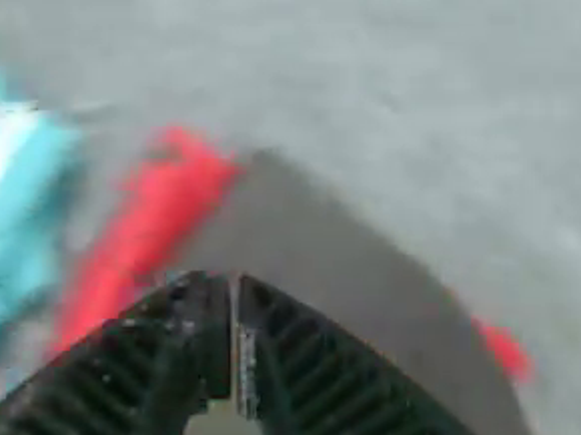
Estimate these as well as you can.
Which is the far one, the red shirt near (139, 225) or point (327, 83)?
[a] the red shirt near (139, 225)
[b] point (327, 83)
b

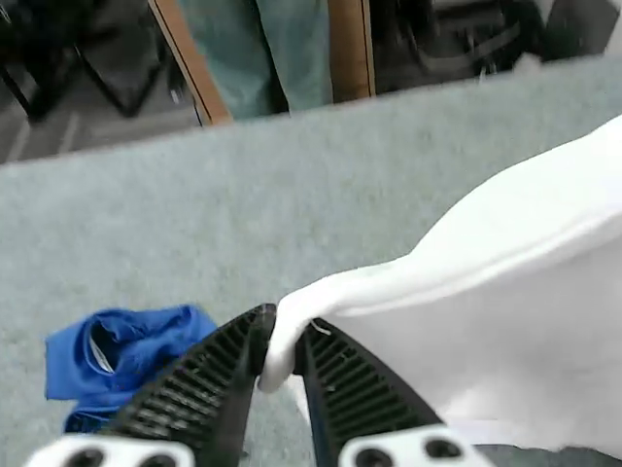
Which is the far one, point (425, 25) or the blue shirt near (116, 360)?
[a] the blue shirt near (116, 360)
[b] point (425, 25)
b

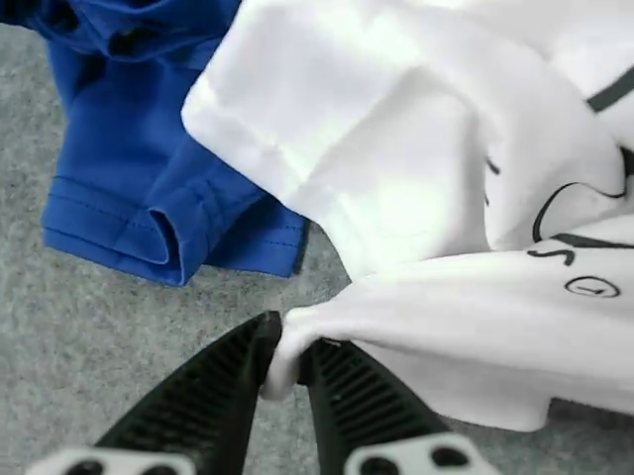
Which is the far one, the blue shirt near (129, 168) or the white shirt near (445, 198)?
[a] the white shirt
[b] the blue shirt
b

